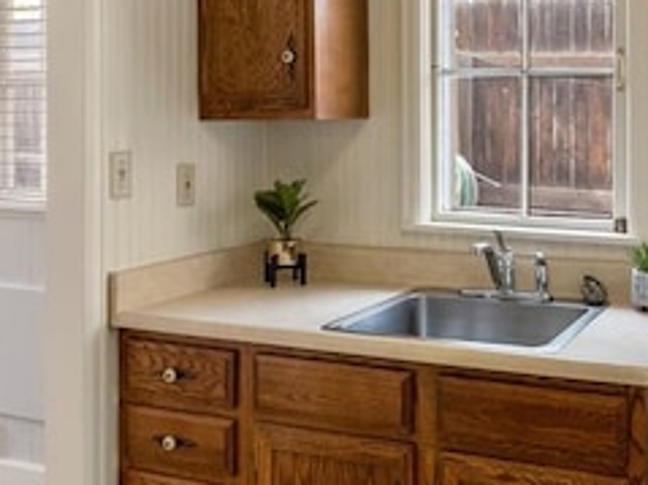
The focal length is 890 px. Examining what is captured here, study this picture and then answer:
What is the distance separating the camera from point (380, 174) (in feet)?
9.05

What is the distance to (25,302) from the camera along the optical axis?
3.52 metres

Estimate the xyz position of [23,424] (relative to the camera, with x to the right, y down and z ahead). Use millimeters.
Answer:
(-1070, 636, 3613)

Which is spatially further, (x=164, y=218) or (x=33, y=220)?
(x=33, y=220)

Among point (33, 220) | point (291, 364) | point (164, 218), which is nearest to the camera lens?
point (291, 364)

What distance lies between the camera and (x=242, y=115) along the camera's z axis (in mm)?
2602

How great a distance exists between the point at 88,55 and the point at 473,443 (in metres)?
1.34

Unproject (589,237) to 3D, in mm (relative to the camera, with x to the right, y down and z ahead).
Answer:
(750, -13, 2440)

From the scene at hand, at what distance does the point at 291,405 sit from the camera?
2204 mm

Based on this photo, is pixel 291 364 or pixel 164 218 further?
pixel 164 218

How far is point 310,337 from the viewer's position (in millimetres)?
2147

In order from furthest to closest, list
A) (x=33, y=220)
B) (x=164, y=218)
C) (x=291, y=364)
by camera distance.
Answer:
(x=33, y=220)
(x=164, y=218)
(x=291, y=364)

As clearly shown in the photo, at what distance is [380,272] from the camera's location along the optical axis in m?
2.76

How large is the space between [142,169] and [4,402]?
4.91 feet

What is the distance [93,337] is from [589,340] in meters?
1.25

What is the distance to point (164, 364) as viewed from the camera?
7.87 ft

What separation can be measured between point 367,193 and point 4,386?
5.44ft

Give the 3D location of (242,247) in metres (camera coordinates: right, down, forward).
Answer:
(-0.24, 0.01, 2.87)

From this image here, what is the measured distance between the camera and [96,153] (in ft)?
7.79

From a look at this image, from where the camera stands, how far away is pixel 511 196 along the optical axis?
8.65 feet

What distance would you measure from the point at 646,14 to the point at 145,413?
66.4 inches

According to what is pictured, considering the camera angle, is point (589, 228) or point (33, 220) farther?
point (33, 220)

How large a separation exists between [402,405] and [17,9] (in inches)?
88.9
